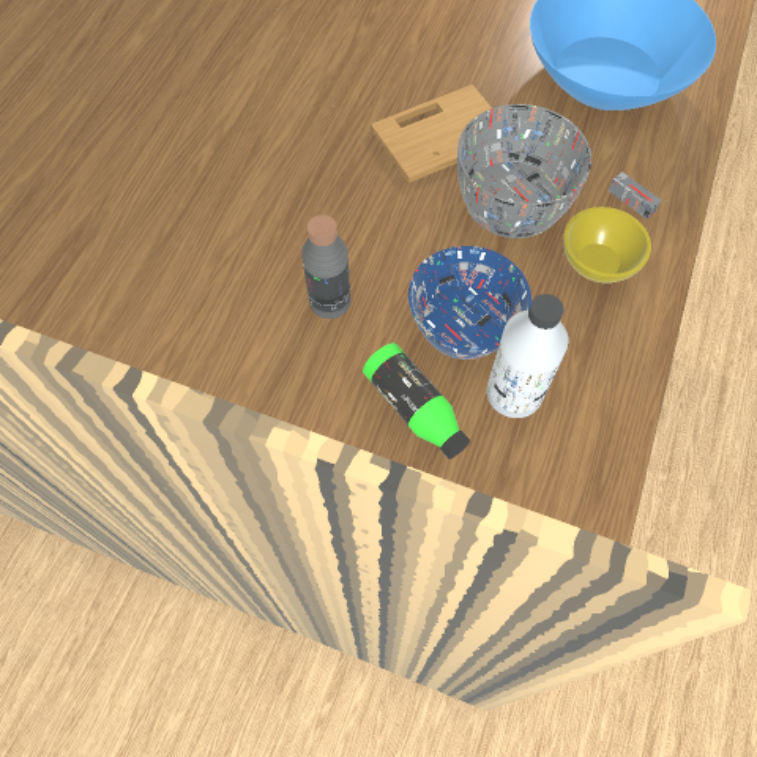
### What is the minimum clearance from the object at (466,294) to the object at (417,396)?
30 mm

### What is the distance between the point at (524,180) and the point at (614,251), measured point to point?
151 mm

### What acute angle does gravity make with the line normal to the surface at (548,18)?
55 deg

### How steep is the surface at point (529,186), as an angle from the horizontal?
0 deg

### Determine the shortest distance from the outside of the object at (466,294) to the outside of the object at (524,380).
6 mm

